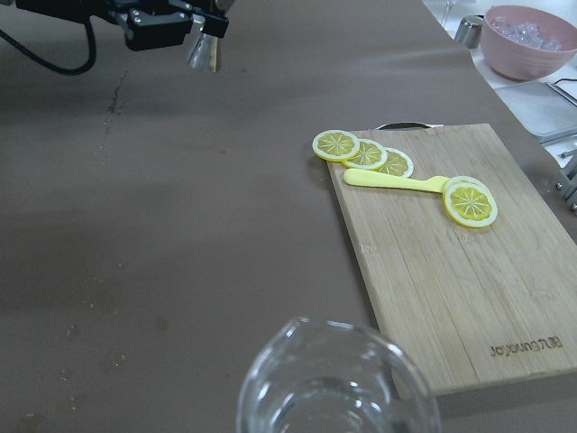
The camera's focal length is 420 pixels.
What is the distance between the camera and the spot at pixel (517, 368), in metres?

Around 0.355 m.

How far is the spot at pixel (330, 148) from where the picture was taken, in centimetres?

I'd say 51.0 cm.

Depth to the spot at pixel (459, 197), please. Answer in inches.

18.2 in from the camera.

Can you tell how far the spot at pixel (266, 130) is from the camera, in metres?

That's 0.560 m.

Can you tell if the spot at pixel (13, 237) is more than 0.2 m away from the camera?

Yep.

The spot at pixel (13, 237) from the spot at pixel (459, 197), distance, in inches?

That's roughly 18.6 in.

